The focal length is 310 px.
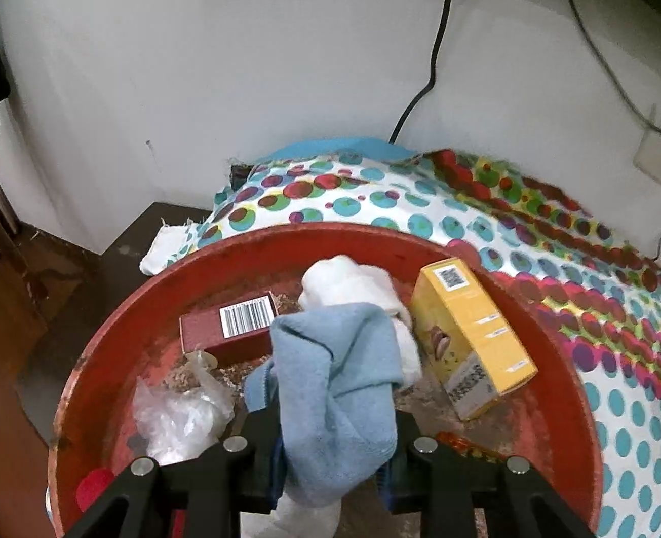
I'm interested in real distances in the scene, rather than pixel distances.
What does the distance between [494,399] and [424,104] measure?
301mm

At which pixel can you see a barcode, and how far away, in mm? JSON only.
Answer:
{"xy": [226, 331], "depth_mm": 174}

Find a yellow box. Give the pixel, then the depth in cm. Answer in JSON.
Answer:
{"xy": [471, 344], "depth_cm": 14.3}

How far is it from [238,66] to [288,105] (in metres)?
0.093

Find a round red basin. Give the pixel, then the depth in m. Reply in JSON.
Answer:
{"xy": [95, 356], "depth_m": 0.151}

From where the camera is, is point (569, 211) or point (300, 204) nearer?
point (300, 204)

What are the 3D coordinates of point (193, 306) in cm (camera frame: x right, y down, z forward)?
(-10.1, 2.6, 21.4)

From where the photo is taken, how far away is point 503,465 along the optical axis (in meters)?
0.057

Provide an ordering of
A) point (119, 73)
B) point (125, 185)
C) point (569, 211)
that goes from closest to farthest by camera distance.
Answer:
1. point (569, 211)
2. point (119, 73)
3. point (125, 185)

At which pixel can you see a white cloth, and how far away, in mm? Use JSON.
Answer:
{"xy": [357, 286], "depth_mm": 175}

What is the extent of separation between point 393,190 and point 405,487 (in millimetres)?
260

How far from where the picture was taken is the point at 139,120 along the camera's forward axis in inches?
18.01

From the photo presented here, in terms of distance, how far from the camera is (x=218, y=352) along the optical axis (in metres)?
0.173

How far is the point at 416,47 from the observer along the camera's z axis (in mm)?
257

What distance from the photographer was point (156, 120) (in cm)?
44.4

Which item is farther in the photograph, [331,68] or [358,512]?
[331,68]

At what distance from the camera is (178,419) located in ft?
0.429

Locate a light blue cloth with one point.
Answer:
(338, 387)

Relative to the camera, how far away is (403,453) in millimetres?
69

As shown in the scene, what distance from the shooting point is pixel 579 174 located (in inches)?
10.37

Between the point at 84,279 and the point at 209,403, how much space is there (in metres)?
0.497

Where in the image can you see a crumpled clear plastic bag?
(181, 407)

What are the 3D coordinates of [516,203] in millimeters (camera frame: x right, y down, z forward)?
(221, -83, 319)
